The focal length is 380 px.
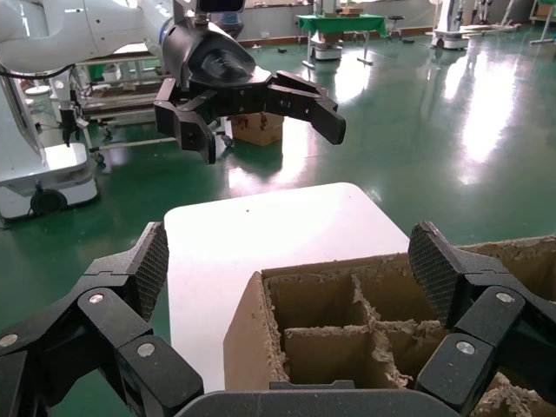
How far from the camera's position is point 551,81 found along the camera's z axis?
4669 mm

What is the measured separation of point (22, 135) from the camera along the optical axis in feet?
7.053

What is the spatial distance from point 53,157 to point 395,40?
6.639 meters

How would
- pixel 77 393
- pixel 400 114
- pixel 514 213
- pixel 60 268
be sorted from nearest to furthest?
pixel 77 393 → pixel 60 268 → pixel 514 213 → pixel 400 114

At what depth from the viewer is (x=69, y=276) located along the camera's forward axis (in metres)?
1.963

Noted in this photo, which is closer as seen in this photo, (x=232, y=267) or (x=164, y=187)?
(x=232, y=267)

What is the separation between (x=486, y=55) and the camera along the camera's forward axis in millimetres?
5895

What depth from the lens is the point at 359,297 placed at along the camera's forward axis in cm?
42.4

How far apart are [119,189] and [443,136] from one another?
2.750 m

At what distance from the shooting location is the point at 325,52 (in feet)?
20.620

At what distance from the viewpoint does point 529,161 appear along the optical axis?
9.827 ft

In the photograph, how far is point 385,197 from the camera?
2.589 metres

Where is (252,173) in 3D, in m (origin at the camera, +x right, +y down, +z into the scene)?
(-0.200, -0.268, 2.896)

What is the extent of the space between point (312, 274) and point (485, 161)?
303.7cm

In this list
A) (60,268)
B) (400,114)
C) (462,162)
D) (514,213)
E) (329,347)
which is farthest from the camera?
(400,114)

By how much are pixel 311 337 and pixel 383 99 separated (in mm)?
4279

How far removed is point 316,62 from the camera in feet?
19.286

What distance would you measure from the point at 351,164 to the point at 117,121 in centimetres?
248.4

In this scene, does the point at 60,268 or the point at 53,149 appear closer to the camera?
the point at 60,268

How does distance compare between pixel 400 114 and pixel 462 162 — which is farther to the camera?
pixel 400 114

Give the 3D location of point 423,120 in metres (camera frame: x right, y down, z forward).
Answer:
(1.402, -0.853, 3.729)

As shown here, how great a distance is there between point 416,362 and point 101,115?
10.329ft

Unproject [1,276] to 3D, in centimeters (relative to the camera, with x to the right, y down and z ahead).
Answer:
(-148.9, 36.7, 195.2)
